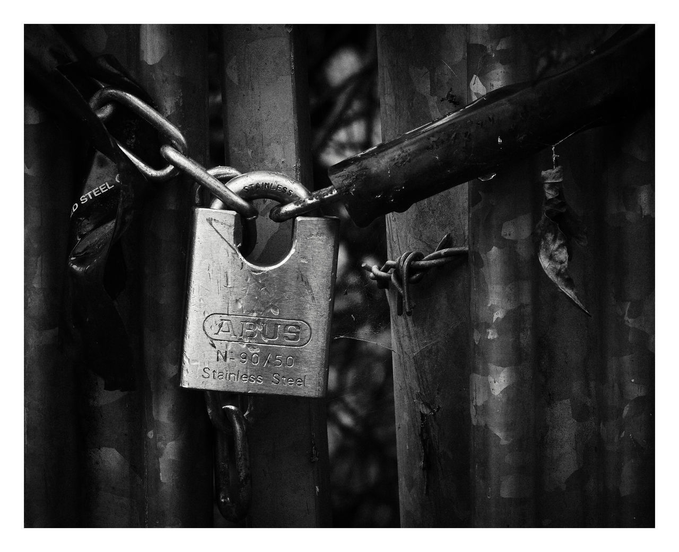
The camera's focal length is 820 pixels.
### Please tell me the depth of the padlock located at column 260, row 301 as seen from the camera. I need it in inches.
11.3in.

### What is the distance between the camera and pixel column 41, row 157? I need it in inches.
11.9in.

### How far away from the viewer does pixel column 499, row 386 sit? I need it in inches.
11.6in.

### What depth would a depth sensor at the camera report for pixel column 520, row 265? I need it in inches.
11.6in.

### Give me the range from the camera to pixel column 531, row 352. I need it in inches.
11.7in.

